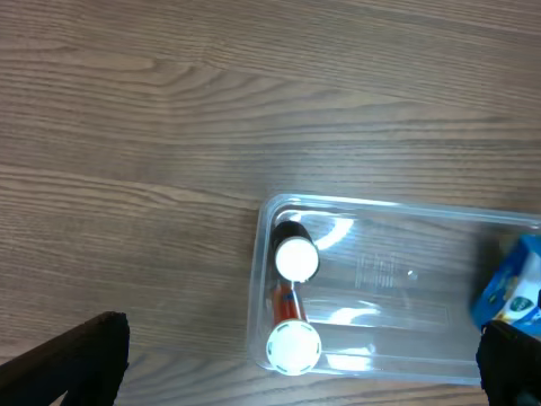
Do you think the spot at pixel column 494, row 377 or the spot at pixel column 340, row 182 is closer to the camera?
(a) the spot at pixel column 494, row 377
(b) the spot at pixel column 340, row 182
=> (a) the spot at pixel column 494, row 377
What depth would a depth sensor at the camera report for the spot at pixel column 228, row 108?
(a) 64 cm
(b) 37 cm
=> (b) 37 cm
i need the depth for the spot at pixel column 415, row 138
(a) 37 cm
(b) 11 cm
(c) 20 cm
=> (a) 37 cm
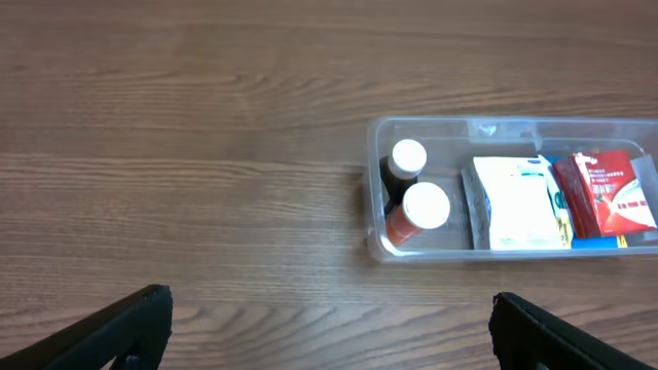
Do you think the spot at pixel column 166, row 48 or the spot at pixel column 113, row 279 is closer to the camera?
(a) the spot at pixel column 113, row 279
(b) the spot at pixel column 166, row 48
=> (a) the spot at pixel column 113, row 279
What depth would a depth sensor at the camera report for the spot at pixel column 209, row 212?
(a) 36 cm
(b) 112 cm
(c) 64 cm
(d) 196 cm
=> (a) 36 cm
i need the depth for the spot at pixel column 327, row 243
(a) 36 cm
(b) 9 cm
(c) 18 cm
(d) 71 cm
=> (a) 36 cm
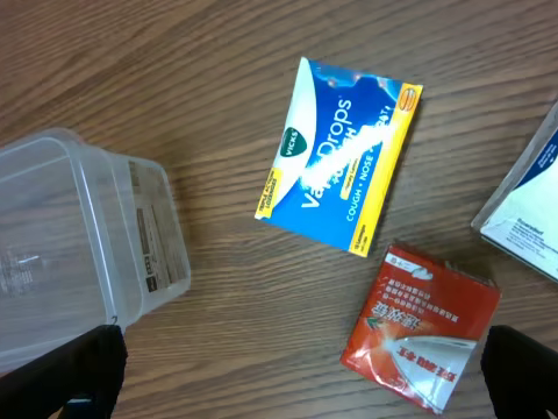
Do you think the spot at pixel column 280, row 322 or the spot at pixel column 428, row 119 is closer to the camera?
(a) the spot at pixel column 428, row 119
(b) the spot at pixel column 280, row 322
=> (a) the spot at pixel column 428, row 119
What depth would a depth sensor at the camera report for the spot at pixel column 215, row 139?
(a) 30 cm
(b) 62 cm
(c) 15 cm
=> (a) 30 cm
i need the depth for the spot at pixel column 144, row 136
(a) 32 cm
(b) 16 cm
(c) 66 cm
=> (a) 32 cm
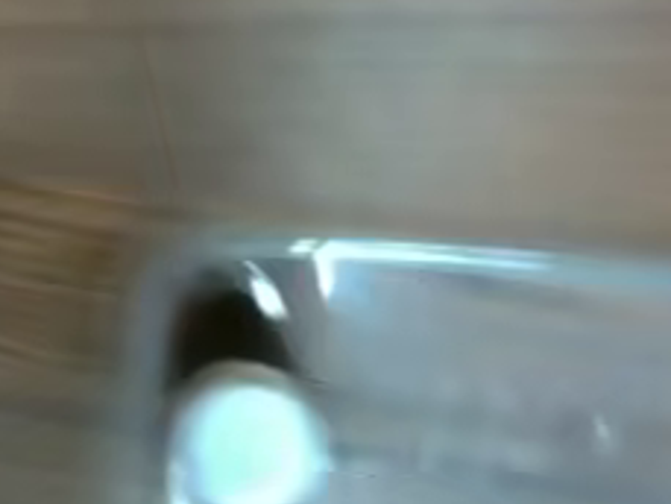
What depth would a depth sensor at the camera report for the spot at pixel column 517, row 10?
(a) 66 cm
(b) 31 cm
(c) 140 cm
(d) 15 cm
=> (b) 31 cm
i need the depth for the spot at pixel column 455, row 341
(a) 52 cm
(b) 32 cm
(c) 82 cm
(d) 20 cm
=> (b) 32 cm
